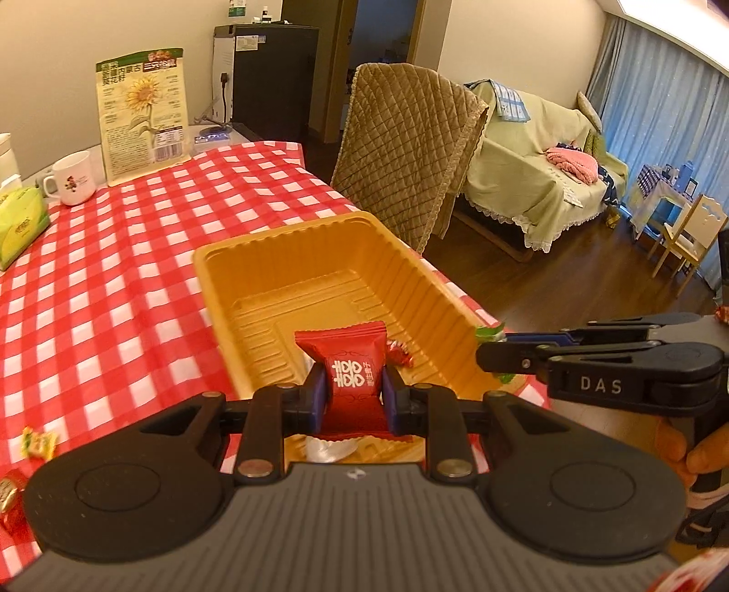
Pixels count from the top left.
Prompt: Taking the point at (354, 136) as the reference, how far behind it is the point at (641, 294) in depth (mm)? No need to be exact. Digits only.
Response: 958

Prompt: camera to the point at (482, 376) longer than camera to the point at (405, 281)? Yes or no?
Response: no

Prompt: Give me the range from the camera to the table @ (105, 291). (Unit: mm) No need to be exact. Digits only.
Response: 339

